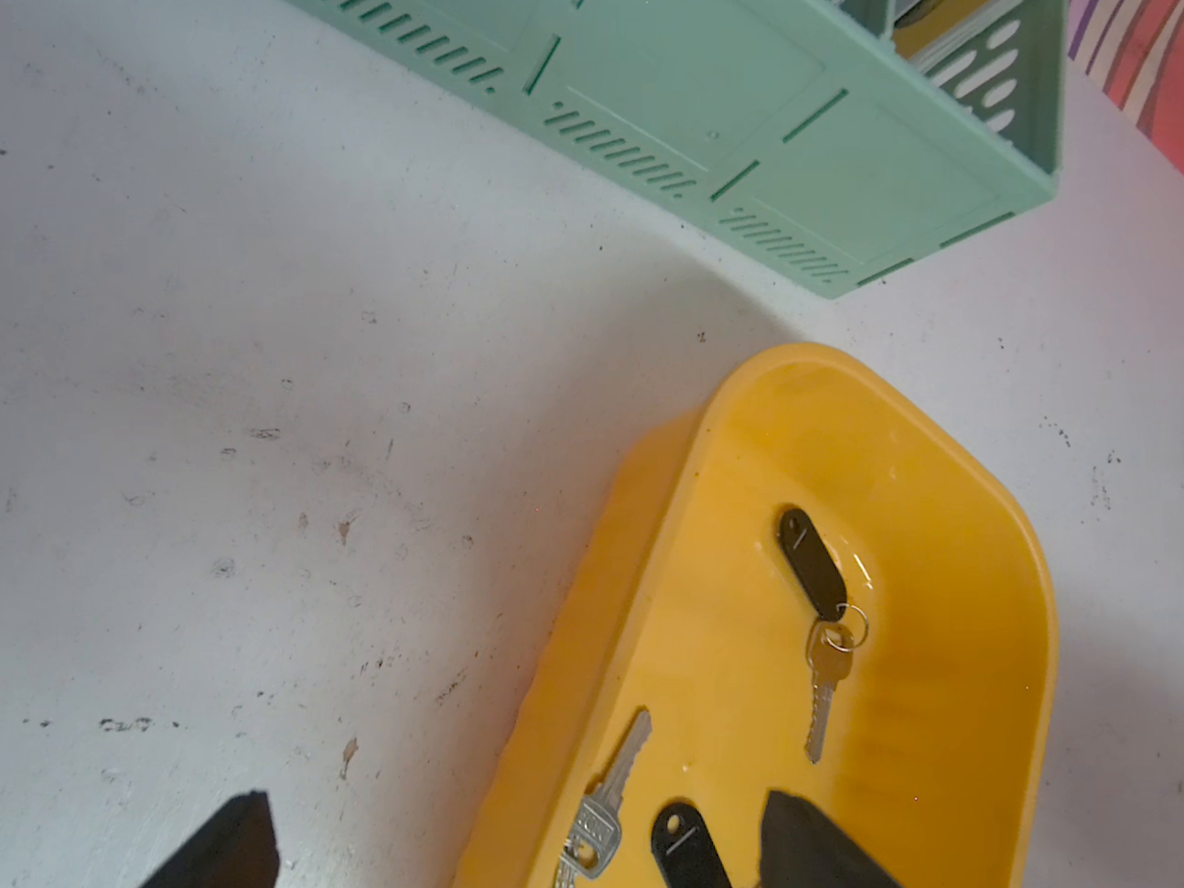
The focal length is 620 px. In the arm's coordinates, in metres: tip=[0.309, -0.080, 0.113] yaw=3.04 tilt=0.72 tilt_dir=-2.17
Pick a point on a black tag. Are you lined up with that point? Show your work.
Black tag: pixel (695, 877)
Going straight down, the gripper lands at: (382, 712)
Error right in the image ≈ 0.112 m
Error up in the image ≈ -0.060 m
Image right, in the arm's axes = (cos(yaw), sin(yaw)) = (cos(3.04), sin(3.04)) = (-0.995, 0.101)
Image up, in the arm's axes = (-sin(yaw), cos(yaw)) = (-0.101, -0.995)
Move = error right × image right + error up × image up = 0.112 × (-0.995, 0.101) + (-0.060) × (-0.101, -0.995) = (-0.105, 0.071) m
New position = tip + move = (0.309, -0.080) + (-0.105, 0.071) = (0.204, -0.009) m
Length of the move = √((-0.105)² + 0.071²) = 0.127 m
Lined up (within 0.02 m)? 0.127 ≥ 0.02, so no
